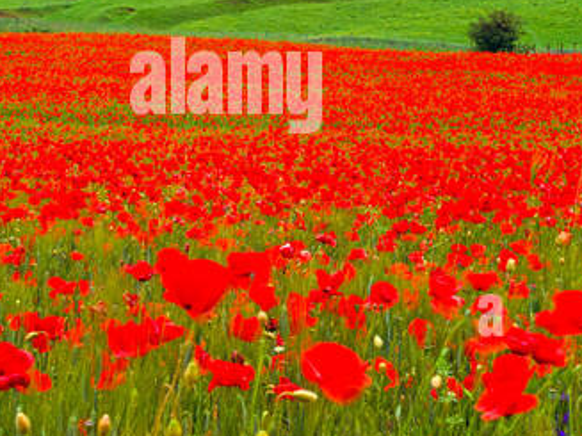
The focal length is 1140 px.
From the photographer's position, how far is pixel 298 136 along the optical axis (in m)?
13.9

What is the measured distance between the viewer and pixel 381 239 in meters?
5.77

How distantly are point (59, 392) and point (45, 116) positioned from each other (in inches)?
712

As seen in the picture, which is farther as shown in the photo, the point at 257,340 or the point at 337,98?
the point at 337,98

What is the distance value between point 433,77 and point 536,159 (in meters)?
18.9

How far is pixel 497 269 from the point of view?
14.8 ft

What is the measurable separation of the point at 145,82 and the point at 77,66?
377 cm

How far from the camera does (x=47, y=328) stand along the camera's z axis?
273 centimetres

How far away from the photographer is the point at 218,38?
47.2 m

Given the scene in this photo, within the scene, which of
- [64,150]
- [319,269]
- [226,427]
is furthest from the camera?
[64,150]

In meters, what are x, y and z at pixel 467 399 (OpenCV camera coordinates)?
(0.40, 0.41, 2.63)

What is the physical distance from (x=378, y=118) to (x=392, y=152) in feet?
24.9

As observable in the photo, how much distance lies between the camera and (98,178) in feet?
23.9

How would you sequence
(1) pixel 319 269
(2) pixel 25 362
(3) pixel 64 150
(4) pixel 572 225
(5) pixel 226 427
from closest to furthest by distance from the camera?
1. (2) pixel 25 362
2. (5) pixel 226 427
3. (1) pixel 319 269
4. (4) pixel 572 225
5. (3) pixel 64 150

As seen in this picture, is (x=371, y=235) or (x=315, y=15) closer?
(x=371, y=235)

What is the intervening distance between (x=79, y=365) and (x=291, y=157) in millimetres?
7339

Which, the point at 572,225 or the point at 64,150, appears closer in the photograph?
the point at 572,225

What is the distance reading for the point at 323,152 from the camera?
424 inches

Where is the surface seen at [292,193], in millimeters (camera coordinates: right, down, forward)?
(2, -153, 6875)

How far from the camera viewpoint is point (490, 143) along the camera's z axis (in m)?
14.3

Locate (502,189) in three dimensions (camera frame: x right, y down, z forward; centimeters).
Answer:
(137, -19, 749)

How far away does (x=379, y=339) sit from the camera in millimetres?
3113

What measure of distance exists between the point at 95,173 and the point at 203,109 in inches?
552
